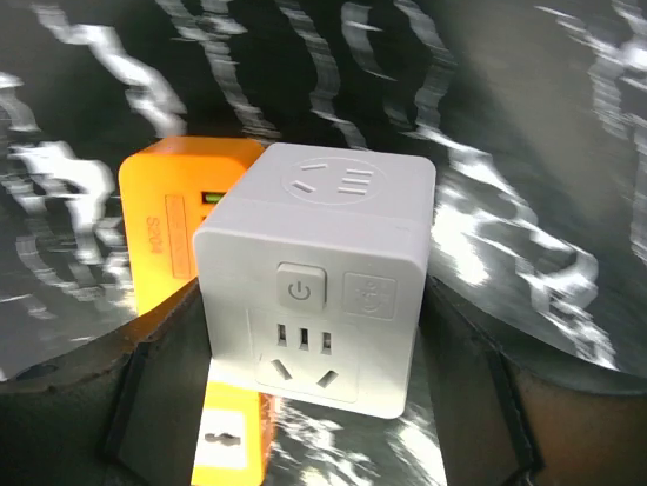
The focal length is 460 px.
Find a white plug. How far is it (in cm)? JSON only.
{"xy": [313, 248], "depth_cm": 10.6}
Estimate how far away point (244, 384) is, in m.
0.134
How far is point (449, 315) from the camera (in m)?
0.111
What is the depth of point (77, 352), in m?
0.088
